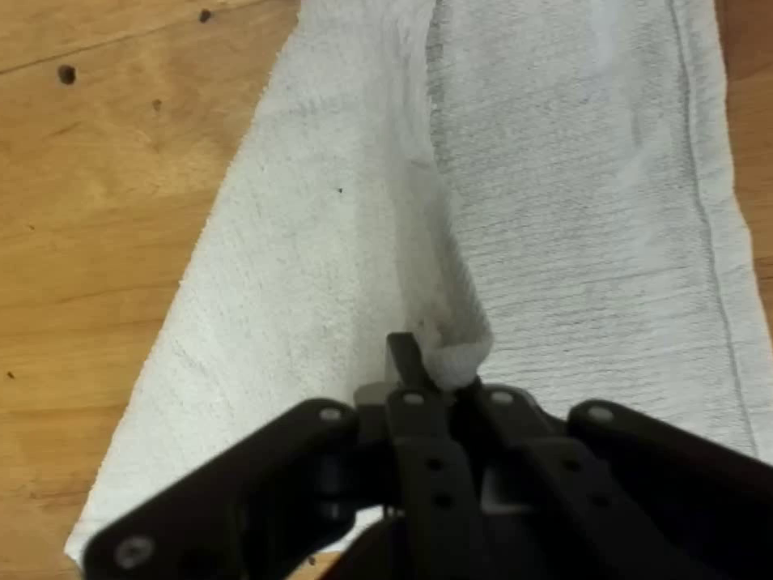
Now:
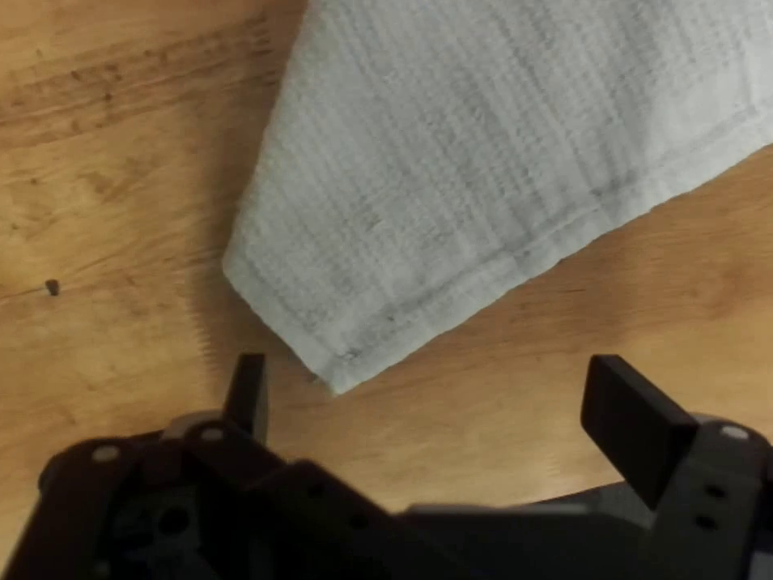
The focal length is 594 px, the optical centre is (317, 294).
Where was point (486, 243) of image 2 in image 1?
out of view
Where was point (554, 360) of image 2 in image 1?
out of view
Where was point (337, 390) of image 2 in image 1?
out of view
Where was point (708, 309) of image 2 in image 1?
out of view
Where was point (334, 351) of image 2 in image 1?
out of view
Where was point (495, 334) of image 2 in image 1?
out of view
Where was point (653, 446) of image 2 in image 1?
on the gripper
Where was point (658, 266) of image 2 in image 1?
out of view
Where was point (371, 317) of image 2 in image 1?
out of view
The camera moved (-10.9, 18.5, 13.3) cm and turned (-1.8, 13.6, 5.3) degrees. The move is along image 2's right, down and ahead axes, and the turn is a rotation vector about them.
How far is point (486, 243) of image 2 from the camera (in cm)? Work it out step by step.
Same point in image 1: out of view, so can't triangulate
Depth ≈ 22.2 cm
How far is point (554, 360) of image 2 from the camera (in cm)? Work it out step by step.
Same point in image 1: out of view, so can't triangulate
Depth ≈ 24.5 cm
